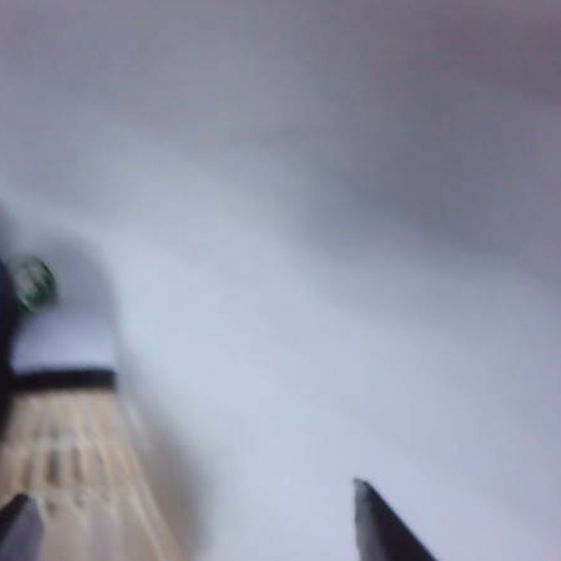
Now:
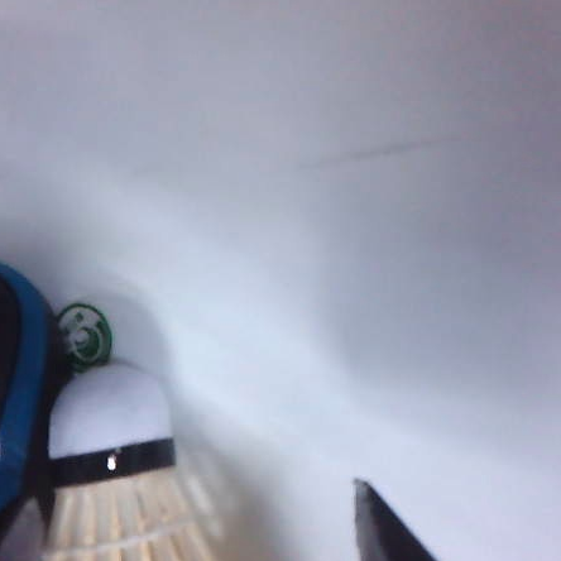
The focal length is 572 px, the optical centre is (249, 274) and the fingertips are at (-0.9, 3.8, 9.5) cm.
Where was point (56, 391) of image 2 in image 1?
[13, 321]
